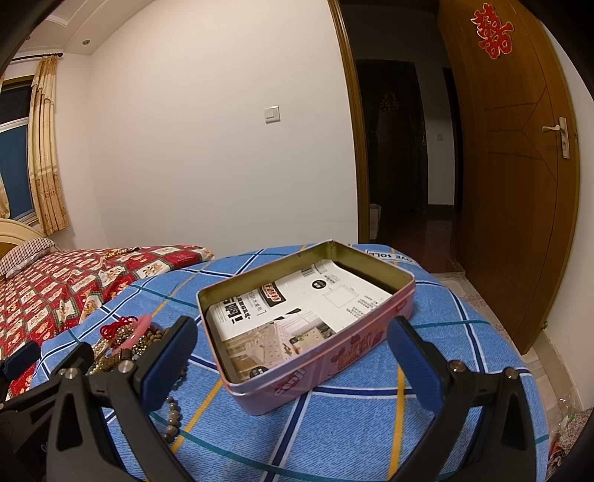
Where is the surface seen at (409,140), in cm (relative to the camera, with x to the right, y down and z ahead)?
(144.8, -137.8, 223.5)

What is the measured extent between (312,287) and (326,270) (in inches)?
1.63

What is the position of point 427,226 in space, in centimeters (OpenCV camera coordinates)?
(154.7, -30.8, 220.5)

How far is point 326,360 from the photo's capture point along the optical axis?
157mm

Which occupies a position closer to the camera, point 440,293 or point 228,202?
point 440,293

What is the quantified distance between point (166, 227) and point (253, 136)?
3.162ft

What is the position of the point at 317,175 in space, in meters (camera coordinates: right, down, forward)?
(0.152, -0.435, 1.207)

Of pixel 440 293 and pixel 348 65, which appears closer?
pixel 440 293

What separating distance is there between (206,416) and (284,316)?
14.0 cm

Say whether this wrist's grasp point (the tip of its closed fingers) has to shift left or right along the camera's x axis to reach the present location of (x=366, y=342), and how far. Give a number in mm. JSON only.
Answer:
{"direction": "right", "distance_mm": 65}

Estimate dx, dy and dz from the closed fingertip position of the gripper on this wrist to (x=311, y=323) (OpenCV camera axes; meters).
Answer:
(0.022, 0.038, 0.104)

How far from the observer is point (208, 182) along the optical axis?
1348 mm

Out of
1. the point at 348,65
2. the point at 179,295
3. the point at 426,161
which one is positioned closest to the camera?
the point at 179,295

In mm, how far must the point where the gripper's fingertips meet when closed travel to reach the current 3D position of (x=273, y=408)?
88

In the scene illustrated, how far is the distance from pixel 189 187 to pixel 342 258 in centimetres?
138.4

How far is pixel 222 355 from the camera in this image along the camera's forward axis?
8.10 inches

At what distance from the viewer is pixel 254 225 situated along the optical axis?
1414 millimetres

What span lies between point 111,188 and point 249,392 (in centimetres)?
221.4

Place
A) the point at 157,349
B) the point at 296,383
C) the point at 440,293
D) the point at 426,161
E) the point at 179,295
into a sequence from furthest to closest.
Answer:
the point at 426,161 → the point at 179,295 → the point at 440,293 → the point at 296,383 → the point at 157,349

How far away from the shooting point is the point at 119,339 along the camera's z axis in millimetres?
190

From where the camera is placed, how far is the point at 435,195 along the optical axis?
2.455 meters

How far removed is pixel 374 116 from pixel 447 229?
1.559m

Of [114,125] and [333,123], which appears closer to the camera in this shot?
[333,123]

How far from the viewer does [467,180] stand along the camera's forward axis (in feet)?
3.619

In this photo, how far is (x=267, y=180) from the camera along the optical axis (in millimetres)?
1273

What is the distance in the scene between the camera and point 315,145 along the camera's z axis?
113.4cm

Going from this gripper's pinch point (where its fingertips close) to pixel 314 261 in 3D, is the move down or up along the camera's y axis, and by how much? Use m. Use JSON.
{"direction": "up", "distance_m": 0.025}
